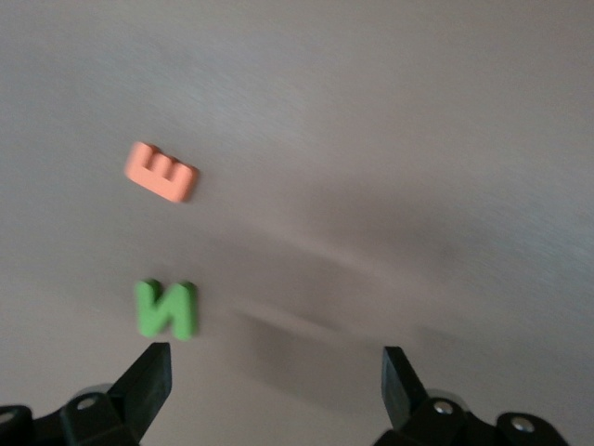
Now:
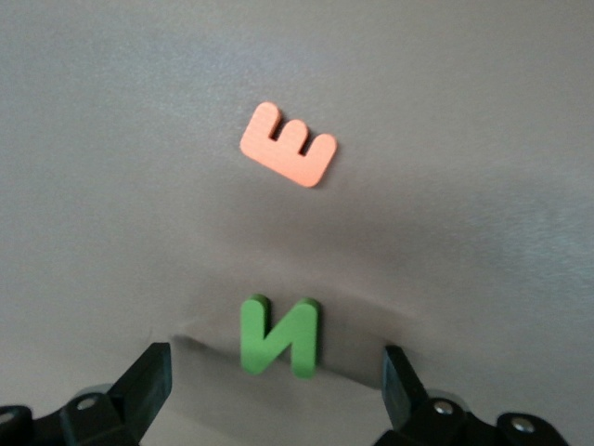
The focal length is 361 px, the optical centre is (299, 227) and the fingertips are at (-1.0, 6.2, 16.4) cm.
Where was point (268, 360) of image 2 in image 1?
[159, 326]
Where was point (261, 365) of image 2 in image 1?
[154, 330]
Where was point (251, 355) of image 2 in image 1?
[145, 323]
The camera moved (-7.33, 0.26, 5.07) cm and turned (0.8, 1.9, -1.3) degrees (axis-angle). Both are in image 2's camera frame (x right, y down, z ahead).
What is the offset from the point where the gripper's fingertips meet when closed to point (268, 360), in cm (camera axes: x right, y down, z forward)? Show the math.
Match in image 1: (159, 326)
Lens distortion: small
Without the rotation = (159, 326) rotated by (-0.8, -1.9, 1.3) degrees = (142, 329)
Shift in x = 142 - 268 = -126 px
Pixels from centre = 142 - 299 = -157 px
Depth = (focal length * move right - pixels from centre * move ahead) / shift = (361 * (-7.33) - (-157) * 5.07) / (-126) = (-2646.13 - (-795.99)) / (-126) = -1850.14 / (-126) = 14.7 cm
Right of the camera = (x - centre x) * depth / focal length = (268 - 299) * 14.7 / 361 = -1.3 cm
Down from the camera = (y - centre y) * depth / focal length = (360 - 227) * 14.7 / 361 = 5.4 cm
Offset = (right, down, depth) - fingertips = (-1.3, 5.4, 14.7) - (-1.0, 6.2, 16.4) = (-0.3, -0.8, -1.7) cm
Between the fingers? yes
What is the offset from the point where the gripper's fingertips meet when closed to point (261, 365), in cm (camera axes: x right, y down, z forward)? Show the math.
Match in image 1: (154, 330)
Lens distortion: small
Without the rotation = (154, 330) rotated by (-0.8, -1.9, 1.3) degrees = (137, 333)
Shift in x = 137 - 261 = -124 px
Pixels from centre = 137 - 299 = -162 px
Depth = (focal length * move right - pixels from centre * move ahead) / shift = (361 * (-7.33) - (-162) * 5.07) / (-124) = (-2646.13 - (-821.34)) / (-124) = -1824.79 / (-124) = 14.7 cm
Right of the camera = (x - centre x) * depth / focal length = (261 - 299) * 14.7 / 361 = -1.5 cm
Down from the camera = (y - centre y) * depth / focal length = (365 - 227) * 14.7 / 361 = 5.6 cm
Offset = (right, down, depth) - fingertips = (-1.5, 5.6, 14.7) - (-1.0, 6.2, 16.4) = (-0.5, -0.6, -1.7) cm
Between the fingers? yes
